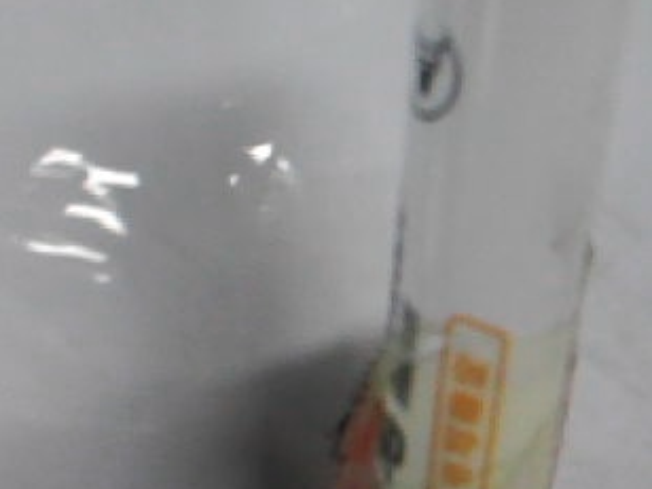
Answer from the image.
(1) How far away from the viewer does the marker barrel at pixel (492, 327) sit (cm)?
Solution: 7.4
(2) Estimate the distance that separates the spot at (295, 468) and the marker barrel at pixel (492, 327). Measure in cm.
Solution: 5.8
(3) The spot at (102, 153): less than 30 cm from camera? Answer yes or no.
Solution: yes
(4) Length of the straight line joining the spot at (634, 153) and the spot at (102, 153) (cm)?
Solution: 7.1
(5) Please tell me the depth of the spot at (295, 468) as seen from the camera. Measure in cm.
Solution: 12.6
